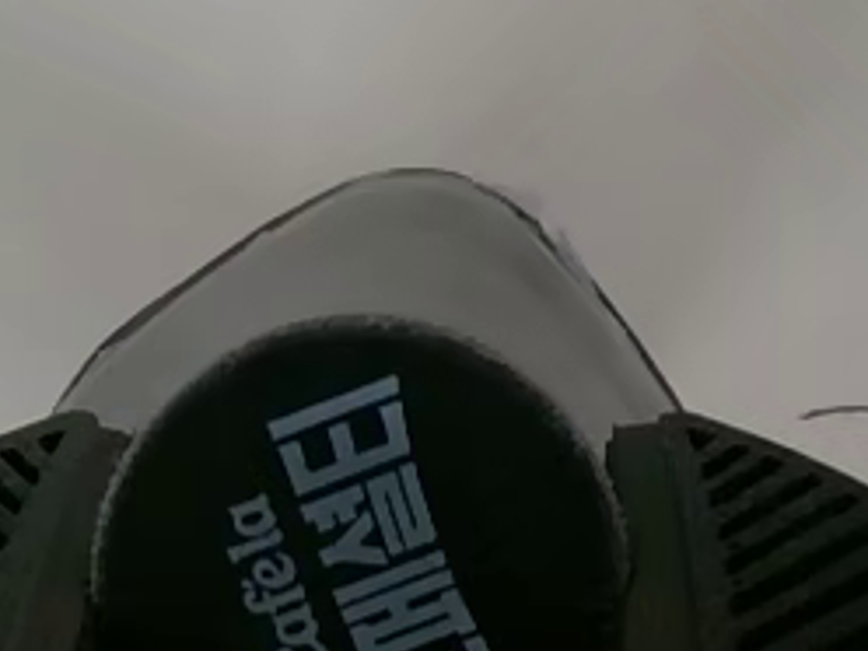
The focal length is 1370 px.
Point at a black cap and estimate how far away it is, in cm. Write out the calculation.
Location: (358, 540)
Opposite edges: (96, 586), (621, 586)
Span in the image = 621 − 96 = 525 px
Physical span ≈ 3.9 cm
Depth = focal length × physical span ÷ span in the image = 1370 × 3.9 ÷ 525 = 10.2 cm
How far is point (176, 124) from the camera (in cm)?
27.7
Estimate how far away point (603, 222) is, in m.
0.283
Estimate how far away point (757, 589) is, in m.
0.099
